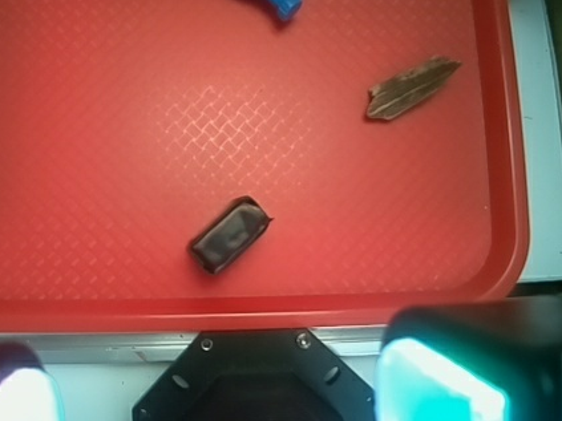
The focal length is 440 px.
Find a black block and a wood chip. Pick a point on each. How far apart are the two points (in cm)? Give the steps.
Black block: pixel (229, 233), depth ≈ 24.0 cm
Wood chip: pixel (412, 90), depth ≈ 28.3 cm
Gap in the image plane ≈ 15.2 cm
Depth gap = 28.3 − 24.0 = 4.3 cm
Total distance = √(gap in the image plane² + depth gap²) = √(15.2² + 4.3²) = 15.8 cm
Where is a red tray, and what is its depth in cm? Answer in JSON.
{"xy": [207, 308], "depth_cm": 27.3}
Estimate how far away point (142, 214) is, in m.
0.28
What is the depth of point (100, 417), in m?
0.28
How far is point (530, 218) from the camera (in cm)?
29.4
